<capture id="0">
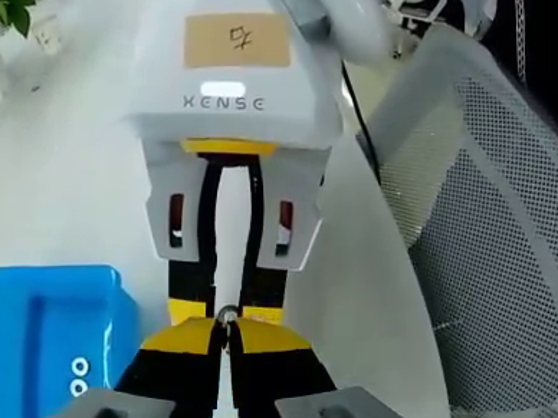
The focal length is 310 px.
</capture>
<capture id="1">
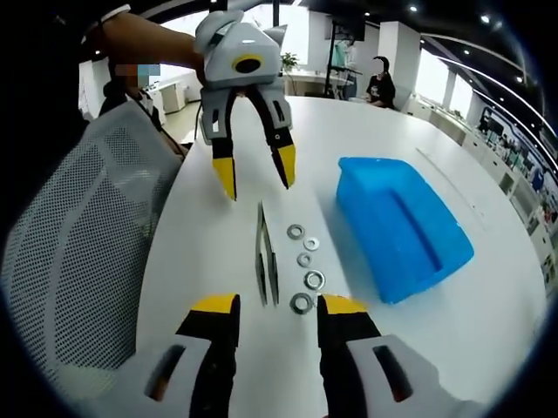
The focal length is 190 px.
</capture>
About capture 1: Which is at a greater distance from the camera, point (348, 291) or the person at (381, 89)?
The person at (381, 89)
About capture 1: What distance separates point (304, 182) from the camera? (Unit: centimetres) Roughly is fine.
25 cm
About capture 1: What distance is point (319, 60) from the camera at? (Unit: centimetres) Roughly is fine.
269 cm
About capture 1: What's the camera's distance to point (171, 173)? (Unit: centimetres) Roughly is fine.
27 cm
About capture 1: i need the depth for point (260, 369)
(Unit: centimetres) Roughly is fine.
10 cm
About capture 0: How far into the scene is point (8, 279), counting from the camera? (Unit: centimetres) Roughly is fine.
16 cm
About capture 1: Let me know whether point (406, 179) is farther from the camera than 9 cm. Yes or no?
Yes
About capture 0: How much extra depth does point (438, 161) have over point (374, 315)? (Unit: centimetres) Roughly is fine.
5 cm
